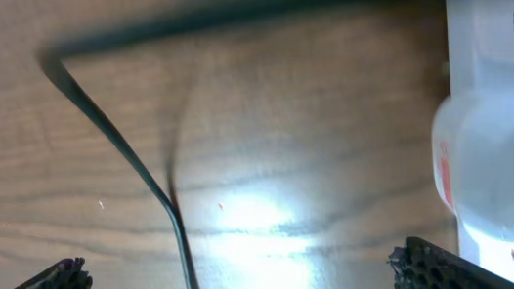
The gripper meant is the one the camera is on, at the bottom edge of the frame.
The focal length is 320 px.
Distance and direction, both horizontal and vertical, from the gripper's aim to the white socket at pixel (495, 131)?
Right 0.076 meters / up 0.041 meters.
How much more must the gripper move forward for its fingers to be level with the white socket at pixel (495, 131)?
0.013 meters.
